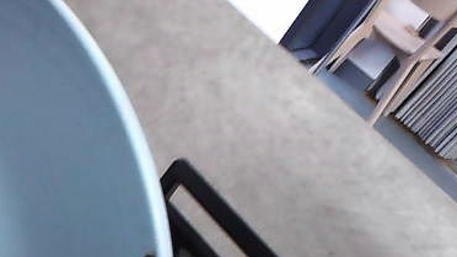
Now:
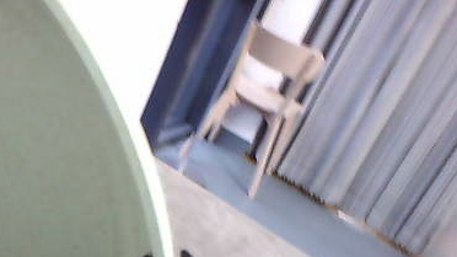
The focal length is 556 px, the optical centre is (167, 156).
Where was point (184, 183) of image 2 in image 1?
[344, 106]
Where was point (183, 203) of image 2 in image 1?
[343, 124]
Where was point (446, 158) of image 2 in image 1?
out of view
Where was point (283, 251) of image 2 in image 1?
[429, 187]
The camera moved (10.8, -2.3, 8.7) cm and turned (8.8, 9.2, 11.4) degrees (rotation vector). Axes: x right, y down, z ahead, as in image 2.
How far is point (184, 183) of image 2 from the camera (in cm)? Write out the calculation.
Match in image 1: (344, 106)
Lens distortion: small
Without the rotation = (344, 106) rotated by (-8.8, -9.2, -11.4) degrees = (245, 167)
Disparity in x = 245 - 184 = 61 px
Pixels from centre = 245 - 167 = 78 px
Depth = (focal length × move right - pixels from centre × move ahead) / disparity = (556 × 10.8 - 78 × 8.7) / 61 = (6004.8 - 678.6) / 61 = 5326.2 / 61 = 87.3 cm
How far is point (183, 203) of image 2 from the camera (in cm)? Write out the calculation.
Match in image 1: (343, 124)
Lens distortion: small
Without the rotation = (343, 124) rotated by (-8.8, -9.2, -11.4) degrees = (248, 185)
Disparity in x = 248 - 183 = 65 px
Pixels from centre = 248 - 167 = 81 px
Depth = (focal length × move right - pixels from centre × move ahead) / disparity = (556 × 10.8 - 81 × 8.7) / 65 = (6004.8 - 704.7) / 65 = 5300.1 / 65 = 81.5 cm
